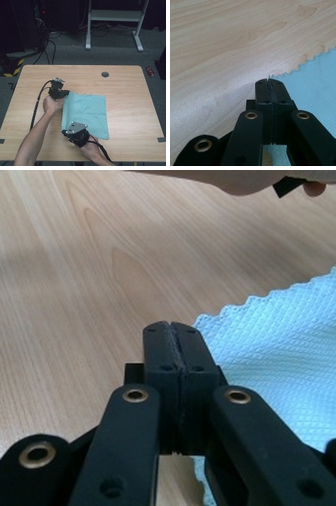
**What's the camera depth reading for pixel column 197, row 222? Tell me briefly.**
Pixel column 197, row 222 sits about 25.4 cm away.

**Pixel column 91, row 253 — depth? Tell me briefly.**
Around 21.9 cm.

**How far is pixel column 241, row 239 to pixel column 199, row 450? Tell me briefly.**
The distance is about 20.1 cm.

